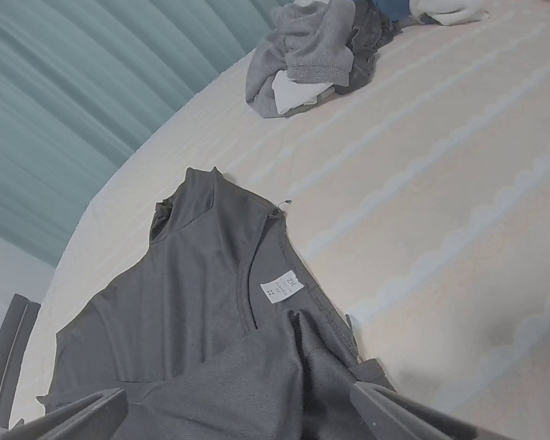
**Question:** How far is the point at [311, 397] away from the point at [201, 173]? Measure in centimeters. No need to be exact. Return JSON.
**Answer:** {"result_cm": 38}

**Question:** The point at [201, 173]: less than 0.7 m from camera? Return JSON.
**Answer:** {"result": true}

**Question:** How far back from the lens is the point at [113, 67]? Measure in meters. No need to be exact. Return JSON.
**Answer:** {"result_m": 1.15}

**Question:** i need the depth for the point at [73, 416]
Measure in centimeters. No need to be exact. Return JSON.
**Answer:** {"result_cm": 4}

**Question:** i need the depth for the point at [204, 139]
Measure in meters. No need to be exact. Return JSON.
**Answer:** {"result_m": 0.58}

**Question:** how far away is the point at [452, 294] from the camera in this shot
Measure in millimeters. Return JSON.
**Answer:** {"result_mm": 137}

